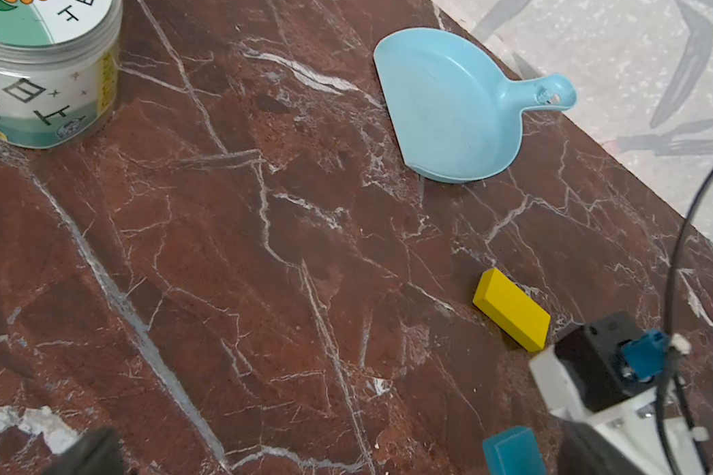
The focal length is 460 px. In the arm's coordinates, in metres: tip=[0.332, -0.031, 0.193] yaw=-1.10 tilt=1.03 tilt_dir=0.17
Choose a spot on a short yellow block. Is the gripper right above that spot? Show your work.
Short yellow block: at (502, 300)
Spot straight below the gripper: (185, 450)
Error right in the picture ≈ 0.221 m
Error up in the picture ≈ 0.094 m
Picture right, in the arm's axes = (cos(yaw), sin(yaw)) = (cos(-1.10), sin(-1.10)) = (0.454, -0.891)
Picture up, in the arm's axes = (-sin(yaw), cos(yaw)) = (0.891, 0.454)
Move = error right · picture right + error up · picture up = 0.221 · (0.454, -0.891) + 0.094 · (0.891, 0.454) = (0.184, -0.154) m
Goal = tip + move = (0.332, -0.031) + (0.184, -0.154) = (0.516, -0.185) m
Distance to move = √(0.184² + (-0.154)²) = 0.240 m
Lined up (within 0.02 m)? 0.240 ≥ 0.02, so no
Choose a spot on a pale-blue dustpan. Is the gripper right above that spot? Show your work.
Pale-blue dustpan: at (457, 108)
Spot straight below the gripper: (185, 450)
Error right in the picture ≈ 0.209 m
Error up in the picture ≈ 0.267 m
Picture right, in the arm's axes = (cos(yaw), sin(yaw)) = (cos(-1.10), sin(-1.10)) = (0.454, -0.891)
Picture up, in the arm's axes = (-sin(yaw), cos(yaw)) = (0.891, 0.454)
Move = error right · picture right + error up · picture up = 0.209 · (0.454, -0.891) + 0.267 · (0.891, 0.454) = (0.333, -0.065) m
Goal = tip + move = (0.332, -0.031) + (0.333, -0.065) = (0.665, -0.096) m
Distance to move = √(0.333² + (-0.065)²) = 0.339 m
Lined up (within 0.02 m)? 0.339 ≥ 0.02, so no
